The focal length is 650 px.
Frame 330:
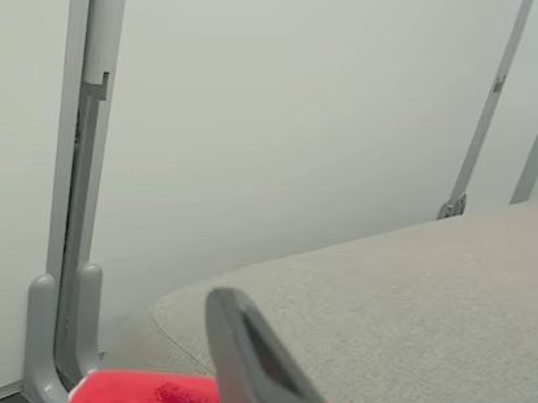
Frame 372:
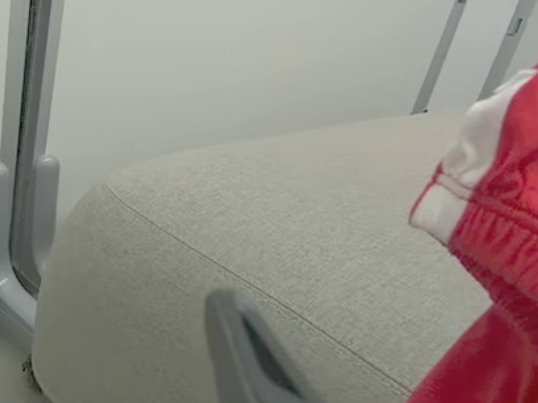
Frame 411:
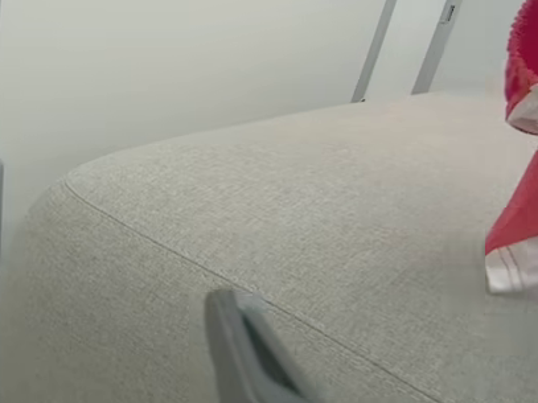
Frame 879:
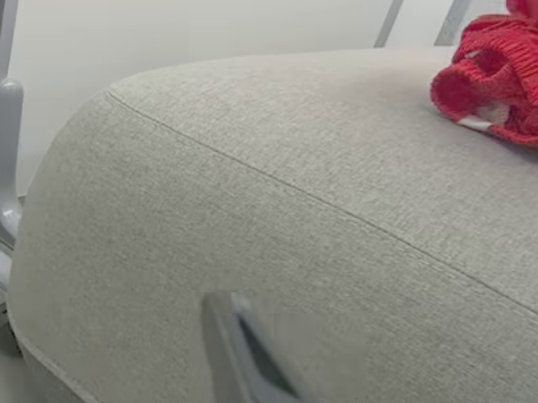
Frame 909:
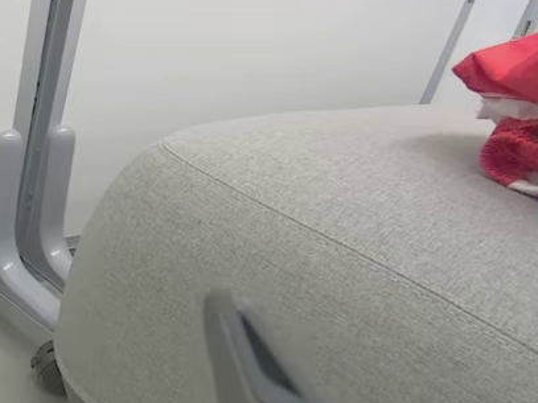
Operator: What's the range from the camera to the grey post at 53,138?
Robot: 0.73 m
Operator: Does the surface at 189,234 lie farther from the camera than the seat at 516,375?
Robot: Yes
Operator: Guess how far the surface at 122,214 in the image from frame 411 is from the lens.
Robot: 0.45 m
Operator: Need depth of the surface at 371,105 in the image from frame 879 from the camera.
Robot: 0.48 m
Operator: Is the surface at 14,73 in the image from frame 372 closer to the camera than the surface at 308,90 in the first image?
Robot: Yes
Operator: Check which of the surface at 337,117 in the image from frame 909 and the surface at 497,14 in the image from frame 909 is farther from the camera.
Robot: The surface at 497,14 in the image from frame 909
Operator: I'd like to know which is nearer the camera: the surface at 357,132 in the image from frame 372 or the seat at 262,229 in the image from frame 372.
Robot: The seat at 262,229 in the image from frame 372
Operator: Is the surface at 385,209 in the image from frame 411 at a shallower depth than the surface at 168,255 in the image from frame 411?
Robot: No
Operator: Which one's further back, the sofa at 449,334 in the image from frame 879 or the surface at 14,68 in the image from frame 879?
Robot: The surface at 14,68 in the image from frame 879
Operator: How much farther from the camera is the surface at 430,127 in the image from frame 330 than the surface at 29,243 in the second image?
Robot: 0.60 m
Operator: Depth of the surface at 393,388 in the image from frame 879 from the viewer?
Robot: 0.34 m
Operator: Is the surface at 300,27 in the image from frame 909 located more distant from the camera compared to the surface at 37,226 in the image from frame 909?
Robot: Yes
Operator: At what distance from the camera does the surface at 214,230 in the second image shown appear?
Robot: 0.50 m
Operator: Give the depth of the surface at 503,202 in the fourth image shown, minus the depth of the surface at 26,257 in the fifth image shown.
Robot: -0.37 m
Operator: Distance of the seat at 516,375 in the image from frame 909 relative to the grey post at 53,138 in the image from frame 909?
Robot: 0.55 m
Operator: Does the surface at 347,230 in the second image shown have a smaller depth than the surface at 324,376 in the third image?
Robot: No
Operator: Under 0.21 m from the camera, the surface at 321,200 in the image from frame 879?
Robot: No
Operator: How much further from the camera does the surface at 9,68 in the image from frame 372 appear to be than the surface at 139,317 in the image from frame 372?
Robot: 0.23 m
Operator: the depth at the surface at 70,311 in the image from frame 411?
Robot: 0.45 m
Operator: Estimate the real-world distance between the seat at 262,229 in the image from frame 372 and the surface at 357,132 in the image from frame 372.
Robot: 0.31 m
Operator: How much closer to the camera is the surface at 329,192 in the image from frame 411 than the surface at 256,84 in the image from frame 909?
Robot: 0.53 m
